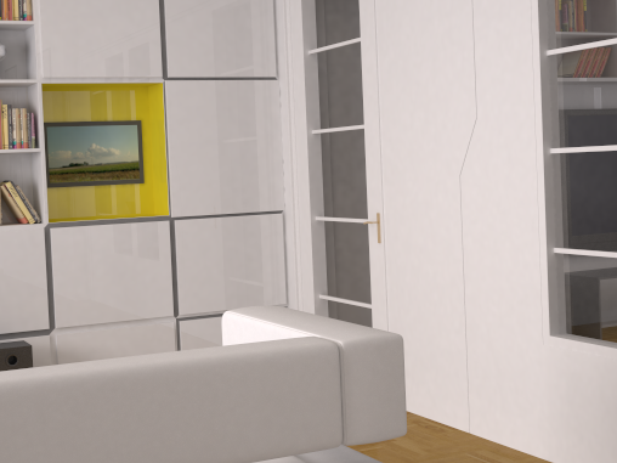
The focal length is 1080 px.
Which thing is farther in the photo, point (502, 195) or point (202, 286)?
point (202, 286)

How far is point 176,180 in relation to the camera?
21.1 feet

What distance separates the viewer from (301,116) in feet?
21.1

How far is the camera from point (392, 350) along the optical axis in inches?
106

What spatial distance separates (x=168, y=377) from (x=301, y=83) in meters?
4.15

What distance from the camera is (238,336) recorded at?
3.21m

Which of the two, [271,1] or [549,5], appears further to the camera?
[271,1]

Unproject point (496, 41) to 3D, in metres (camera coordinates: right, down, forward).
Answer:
(0.82, -0.83, 4.67)

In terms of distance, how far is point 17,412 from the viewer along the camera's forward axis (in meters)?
2.28

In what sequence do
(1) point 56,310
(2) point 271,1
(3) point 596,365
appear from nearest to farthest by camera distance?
1. (3) point 596,365
2. (1) point 56,310
3. (2) point 271,1

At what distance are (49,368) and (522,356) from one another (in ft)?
8.95

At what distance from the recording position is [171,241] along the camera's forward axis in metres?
6.44

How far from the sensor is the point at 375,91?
5.61 metres

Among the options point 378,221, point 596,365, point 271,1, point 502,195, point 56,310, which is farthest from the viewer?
point 271,1

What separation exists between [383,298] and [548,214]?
143cm

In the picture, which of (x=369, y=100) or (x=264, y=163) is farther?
(x=264, y=163)

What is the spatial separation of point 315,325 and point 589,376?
179 cm

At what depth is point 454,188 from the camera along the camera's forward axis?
5032 millimetres

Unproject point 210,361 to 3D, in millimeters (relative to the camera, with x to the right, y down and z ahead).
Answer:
(-224, 297, 2474)

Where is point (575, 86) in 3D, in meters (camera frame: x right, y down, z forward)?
(1.07, -0.58, 4.30)

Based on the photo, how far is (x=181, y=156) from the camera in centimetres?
643

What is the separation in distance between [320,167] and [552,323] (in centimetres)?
228

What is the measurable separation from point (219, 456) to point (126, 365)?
31 cm
